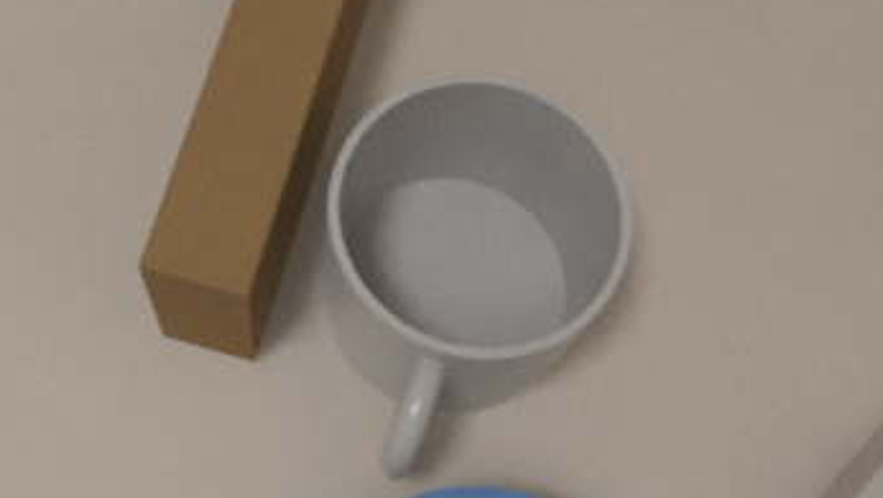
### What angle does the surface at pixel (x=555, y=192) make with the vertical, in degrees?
1°

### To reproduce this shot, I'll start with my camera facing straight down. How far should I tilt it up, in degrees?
23°

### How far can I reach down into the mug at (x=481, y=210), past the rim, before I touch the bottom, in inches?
3 inches

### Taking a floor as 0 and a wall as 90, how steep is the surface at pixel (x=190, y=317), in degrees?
90°

